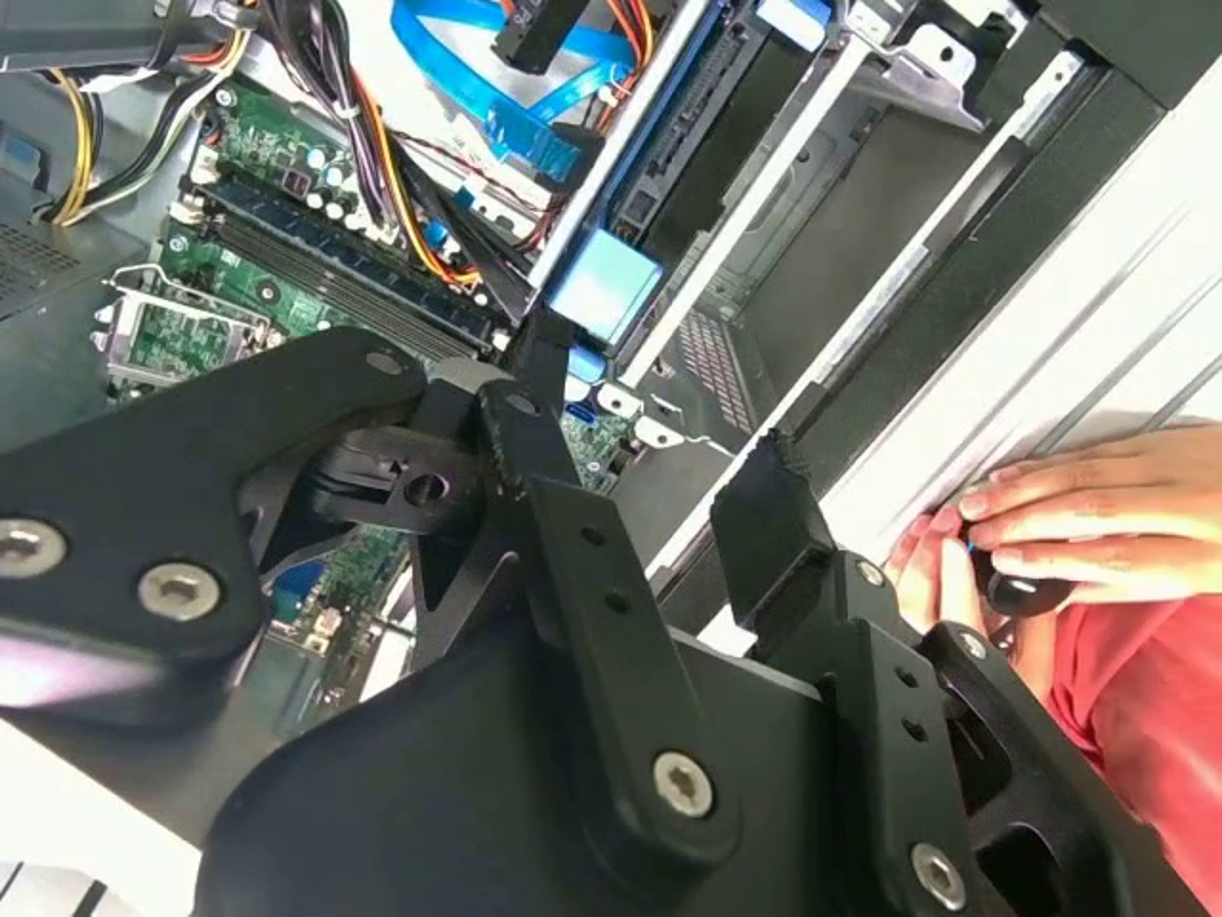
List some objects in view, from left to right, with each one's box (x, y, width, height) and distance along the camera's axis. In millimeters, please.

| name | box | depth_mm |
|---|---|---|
| multicolored wire bundle | [42, 31, 208, 196] | 320 |
| green motherboard | [113, 82, 519, 600] | 324 |
| multicolored wire bundle | [263, 0, 258, 304] | 250 |
| blue ribbon cable | [391, 0, 243, 181] | 164 |

